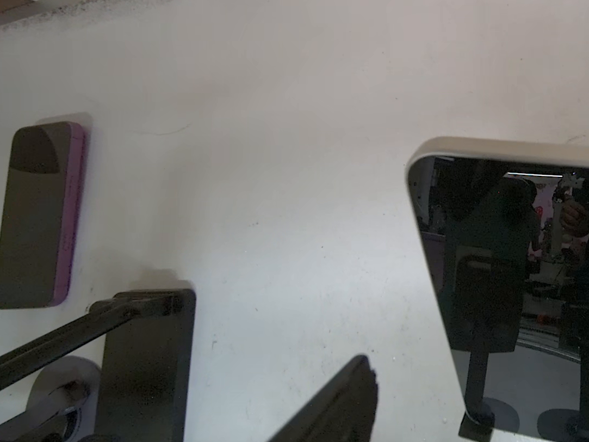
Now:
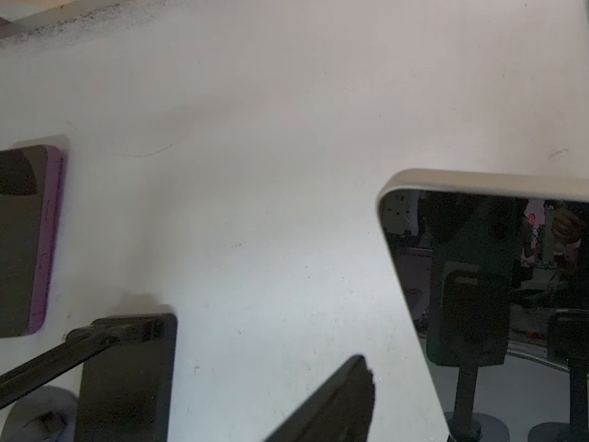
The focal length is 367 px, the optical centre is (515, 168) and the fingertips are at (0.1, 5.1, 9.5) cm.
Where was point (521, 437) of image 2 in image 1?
[531, 422]
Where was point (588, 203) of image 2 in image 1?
out of view
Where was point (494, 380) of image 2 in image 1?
[504, 368]
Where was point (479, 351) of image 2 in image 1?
[490, 336]
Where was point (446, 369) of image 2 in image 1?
[457, 353]
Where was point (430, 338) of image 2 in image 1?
[444, 320]
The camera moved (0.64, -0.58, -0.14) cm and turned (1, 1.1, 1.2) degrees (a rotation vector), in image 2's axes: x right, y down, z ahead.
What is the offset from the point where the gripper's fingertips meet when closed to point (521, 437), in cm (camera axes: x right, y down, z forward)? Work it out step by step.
Same point in image 1: (531, 422)
Lens distortion: small
With the camera's turn undone = (531, 422) rotated by (-1, -1.1, -1.2) degrees = (530, 431)
Shift in x = 530 - 521 = 9 px, too small to triangulate
Depth by eye ≈ 15.9 cm
Right of the camera ≈ 0.2 cm
Down from the camera ≈ 10.9 cm
Offset = (right, down, depth) - fingertips = (0.2, 10.9, 15.9) - (0.1, 5.1, 9.5) = (0.1, 5.8, 6.4) cm
Would the fingertips close on that exact spot? no
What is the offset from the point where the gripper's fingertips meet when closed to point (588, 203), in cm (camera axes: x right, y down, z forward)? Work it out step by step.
Same point in image 1: out of view, so can't triangulate
Depth by eye ≈ 8.8 cm
Right of the camera = (x - centre x) × depth / focal length = (588 - 515) × 8.8 / 367 = 1.8 cm
Down from the camera = (y - centre y) × depth / focal length = (203 - 168) × 8.8 / 367 = 0.8 cm
Offset = (right, down, depth) - fingertips = (1.8, 0.8, 8.8) - (0.1, 5.1, 9.5) = (1.7, -4.3, -0.7) cm
Would the fingertips close on that exact spot? no
